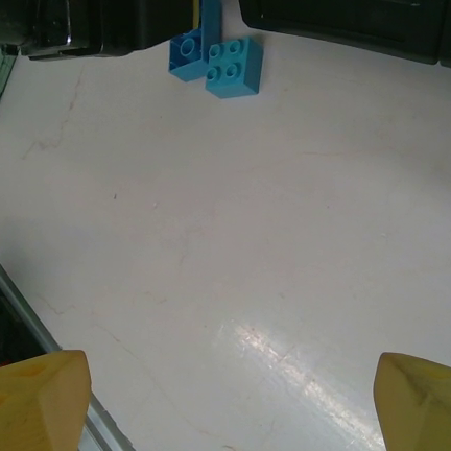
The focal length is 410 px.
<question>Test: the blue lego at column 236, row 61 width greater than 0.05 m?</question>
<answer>No.</answer>
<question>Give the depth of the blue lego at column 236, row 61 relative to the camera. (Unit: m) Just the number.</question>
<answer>0.267</answer>
